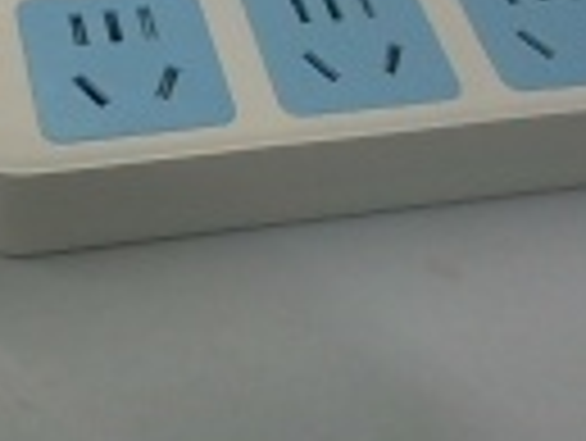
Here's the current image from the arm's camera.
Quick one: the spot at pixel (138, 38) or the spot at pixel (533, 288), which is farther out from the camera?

spot at pixel (533, 288)

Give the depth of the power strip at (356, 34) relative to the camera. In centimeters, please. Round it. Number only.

19

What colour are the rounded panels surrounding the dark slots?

The rounded panels are light blue.

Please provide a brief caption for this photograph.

Power strip on a grey surface

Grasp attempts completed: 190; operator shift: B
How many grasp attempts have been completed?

A total of 190 grasp attempts have been completed.

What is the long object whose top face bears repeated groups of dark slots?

It is a power strip with several socket outlets.

